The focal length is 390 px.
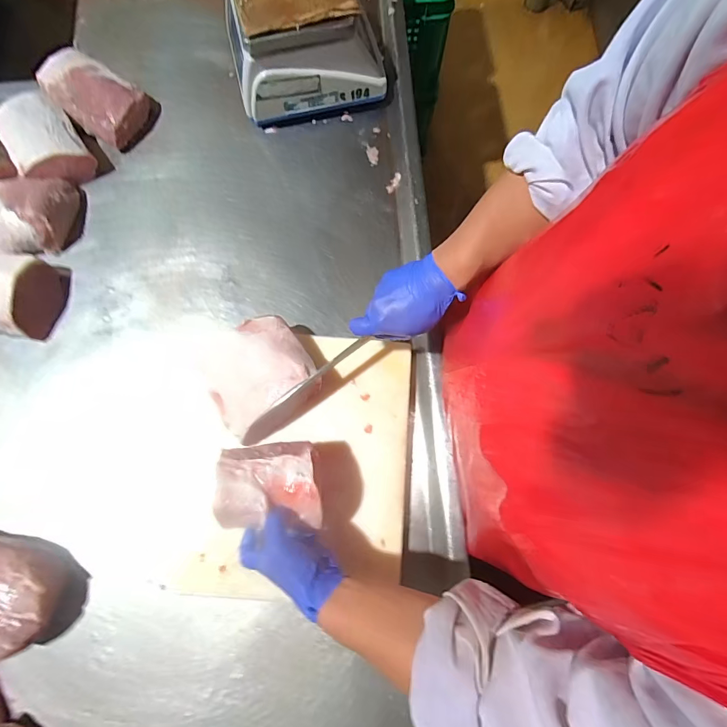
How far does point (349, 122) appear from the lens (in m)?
0.74

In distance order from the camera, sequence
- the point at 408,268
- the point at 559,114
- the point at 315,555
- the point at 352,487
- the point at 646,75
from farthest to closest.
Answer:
the point at 352,487 > the point at 408,268 > the point at 315,555 > the point at 559,114 > the point at 646,75

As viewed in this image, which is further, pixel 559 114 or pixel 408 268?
pixel 408 268

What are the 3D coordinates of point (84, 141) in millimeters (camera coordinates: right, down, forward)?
(-500, -398, 692)

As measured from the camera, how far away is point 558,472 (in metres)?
0.25

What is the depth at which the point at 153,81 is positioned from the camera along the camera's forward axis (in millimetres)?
745

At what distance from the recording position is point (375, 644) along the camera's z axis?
0.36m

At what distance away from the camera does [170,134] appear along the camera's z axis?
72.3 cm

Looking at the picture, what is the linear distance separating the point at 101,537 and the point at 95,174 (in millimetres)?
614

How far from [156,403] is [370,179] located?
0.54 meters

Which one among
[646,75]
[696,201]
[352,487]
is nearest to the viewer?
[696,201]

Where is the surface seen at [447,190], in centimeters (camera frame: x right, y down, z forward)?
(38.0, -78.4, 175.5)

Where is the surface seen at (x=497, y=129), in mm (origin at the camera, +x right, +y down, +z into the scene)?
(660, -1156, 1911)

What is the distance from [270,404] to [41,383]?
422mm

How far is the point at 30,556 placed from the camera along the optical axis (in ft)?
1.73

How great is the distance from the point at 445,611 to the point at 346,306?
44.7 centimetres

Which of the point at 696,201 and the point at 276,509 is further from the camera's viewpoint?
the point at 276,509

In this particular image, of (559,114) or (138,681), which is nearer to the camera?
(559,114)

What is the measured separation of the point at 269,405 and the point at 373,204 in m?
0.42

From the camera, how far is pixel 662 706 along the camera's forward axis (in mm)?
202

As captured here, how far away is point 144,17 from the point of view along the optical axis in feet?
2.60

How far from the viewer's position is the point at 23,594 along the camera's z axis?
1.635 feet

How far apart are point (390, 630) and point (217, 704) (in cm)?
33.7
